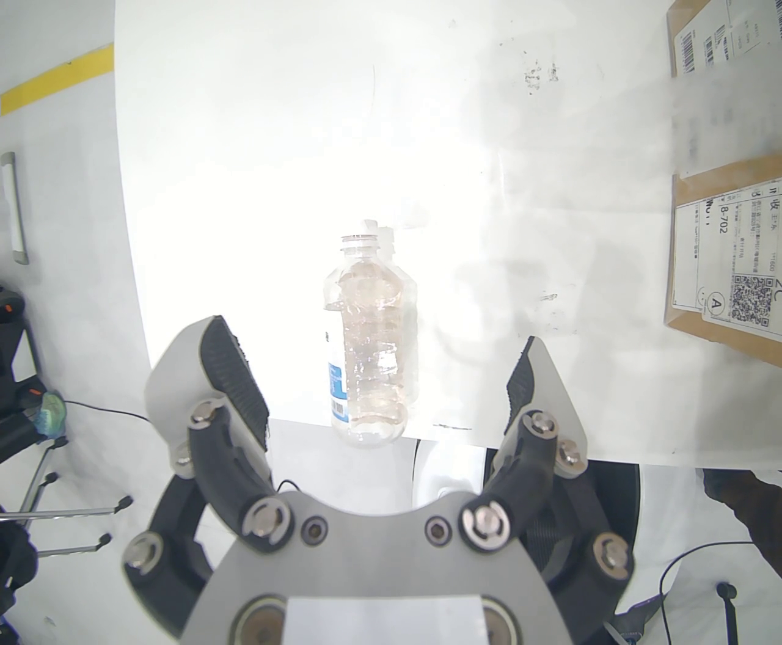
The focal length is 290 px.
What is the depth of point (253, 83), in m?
0.246
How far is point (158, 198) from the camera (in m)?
0.293
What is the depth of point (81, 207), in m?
1.059
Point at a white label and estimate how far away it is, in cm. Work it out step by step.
Position in the image: (335, 332)
Endpoints: (333, 311), (339, 424)
Size in the image = √((339 − 333)² + (424 − 311)²) = 113 px
Actual size ≈ 9.2 cm
Distance = focal length × actual size / size in the image = 290 × 9.2 / 113 = 23.6 cm
